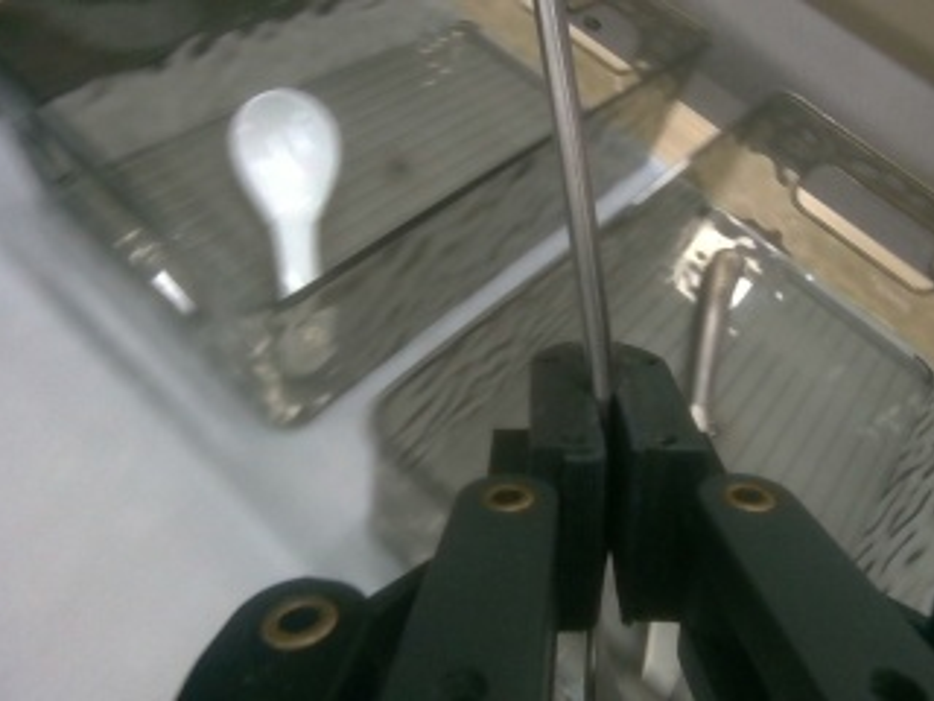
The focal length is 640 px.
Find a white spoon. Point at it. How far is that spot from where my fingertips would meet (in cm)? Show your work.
Where the fingertips would meet: pixel (586, 388), depth ~ 11.2 cm
White spoon: pixel (284, 144), depth ~ 27.4 cm
Forward = object depth - fingertip depth = 27.4 - 11.2 = 16.2 cm
Right of the fingertips ~ -11.8 cm
Down from the fingertips ~ -9.6 cm
Total distance = sqrt(forward**2 + right**2 + down**2) = sqrt(16.2**2 + (-11.8)**2 + (-9.6)**2) = 22.2 cm
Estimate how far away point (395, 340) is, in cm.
24.3
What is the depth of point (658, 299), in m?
0.31
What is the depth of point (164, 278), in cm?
20.8
